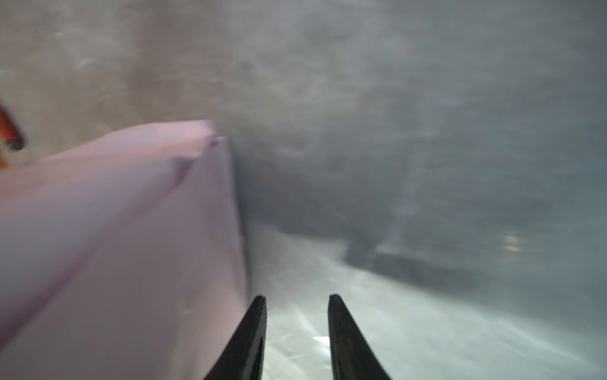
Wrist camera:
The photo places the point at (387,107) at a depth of 80 mm.
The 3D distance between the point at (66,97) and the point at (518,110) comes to 326 mm.
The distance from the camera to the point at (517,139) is 66 mm.
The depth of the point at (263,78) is 100 mm.
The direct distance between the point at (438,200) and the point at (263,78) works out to 89 mm.
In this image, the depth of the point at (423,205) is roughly 85 mm.
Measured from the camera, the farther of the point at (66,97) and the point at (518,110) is the point at (66,97).
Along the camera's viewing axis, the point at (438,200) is 81 mm out.
